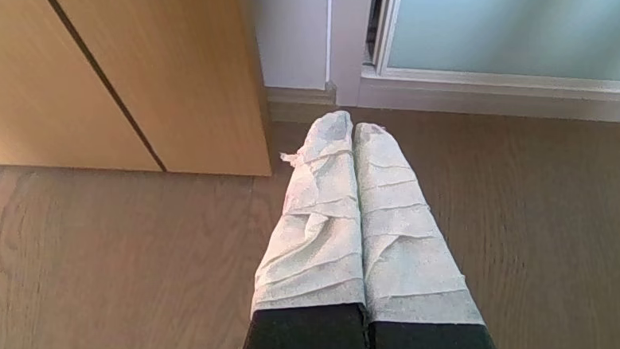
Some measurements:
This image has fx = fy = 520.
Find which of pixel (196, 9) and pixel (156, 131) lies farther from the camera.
pixel (156, 131)
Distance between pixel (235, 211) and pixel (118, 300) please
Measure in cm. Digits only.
19.3
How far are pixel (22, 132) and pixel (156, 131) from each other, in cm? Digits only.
17.9
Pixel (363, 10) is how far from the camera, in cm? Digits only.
59.3
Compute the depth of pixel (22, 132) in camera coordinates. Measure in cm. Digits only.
63.9
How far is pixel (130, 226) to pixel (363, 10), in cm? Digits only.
42.8
